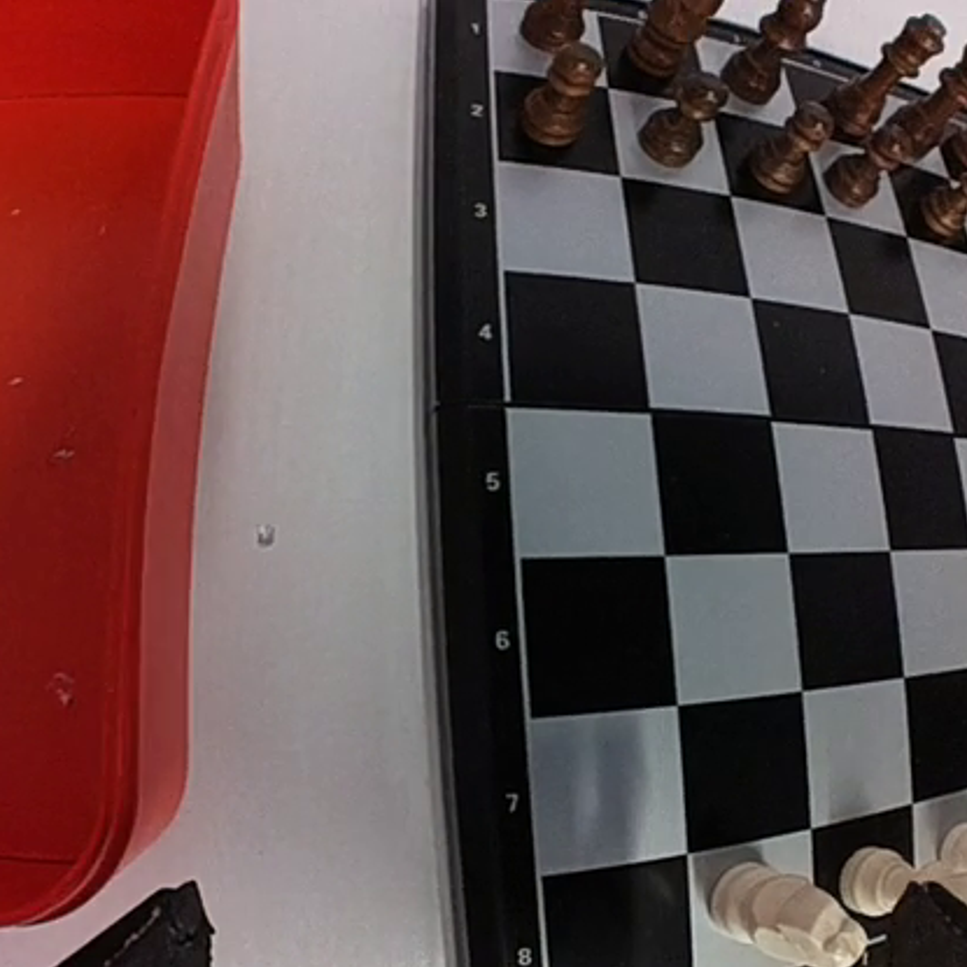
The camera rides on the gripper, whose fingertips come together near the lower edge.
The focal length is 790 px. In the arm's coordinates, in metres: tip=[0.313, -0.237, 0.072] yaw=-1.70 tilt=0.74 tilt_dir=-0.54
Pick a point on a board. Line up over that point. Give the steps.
Board: pixel (812, 565)
Spot straight below the gripper: (453, 874)
Offset right in the picture ≈ 0.081 m
Offset up in the picture ≈ 0.065 m
Picture right, in the arm's axes = (cos(yaw), sin(yaw)) = (cos(-1.70), sin(-1.70)) = (-0.129, -0.992)
Picture up, in the arm's axes = (-sin(yaw), cos(yaw)) = (0.992, -0.129)
Move = offset right × picture right + offset up × picture up = 0.081 × (-0.129, -0.992) + 0.065 × (0.992, -0.129) = (0.054, -0.089) m
Target = tip + move = (0.313, -0.237) + (0.054, -0.089) = (0.367, -0.326) m
Length of the move = √(0.054² + (-0.089)²) = 0.104 m
Already lined up (within 0.02 m)? 0.104 ≥ 0.02, so no
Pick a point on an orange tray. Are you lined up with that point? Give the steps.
Orange tray: pixel (36, 145)
Spot straight below the gripper: (453, 874)
Offset right in the picture ≈ -0.114 m
Offset up in the picture ≈ 0.162 m
Picture right, in the arm's axes = (cos(yaw), sin(yaw)) = (cos(-1.70), sin(-1.70)) = (-0.129, -0.992)
Picture up, in the arm's axes = (-sin(yaw), cos(yaw)) = (0.992, -0.129)
Move = offset right × picture right + offset up × picture up = -0.114 × (-0.129, -0.992) + 0.162 × (0.992, -0.129) = (0.175, 0.092) m
Target = tip + move = (0.313, -0.237) + (0.175, 0.092) = (0.488, -0.145) m
Length of the move = √(0.175² + 0.092²) = 0.198 m
Lined up (within 0.02 m)? 0.198 ≥ 0.02, so no
